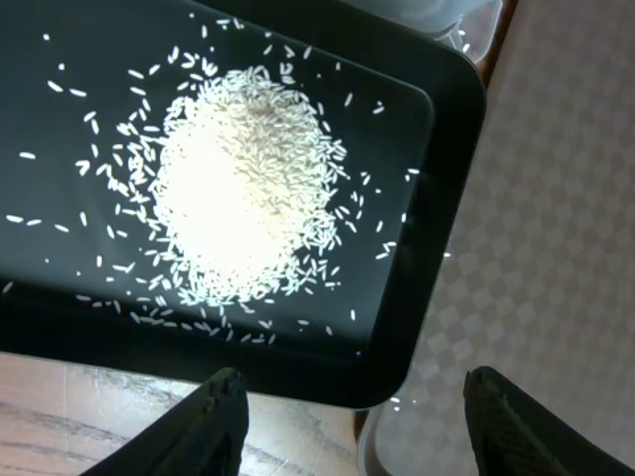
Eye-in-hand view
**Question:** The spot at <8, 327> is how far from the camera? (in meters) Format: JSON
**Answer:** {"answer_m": 0.206}

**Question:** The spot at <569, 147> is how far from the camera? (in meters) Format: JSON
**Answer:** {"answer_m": 0.263}

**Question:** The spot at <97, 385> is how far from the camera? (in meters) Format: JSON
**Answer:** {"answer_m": 0.235}

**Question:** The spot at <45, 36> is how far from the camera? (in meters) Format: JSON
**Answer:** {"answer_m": 0.212}

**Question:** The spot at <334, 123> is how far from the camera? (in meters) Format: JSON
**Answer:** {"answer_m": 0.237}

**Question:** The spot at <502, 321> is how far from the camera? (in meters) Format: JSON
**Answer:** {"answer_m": 0.269}

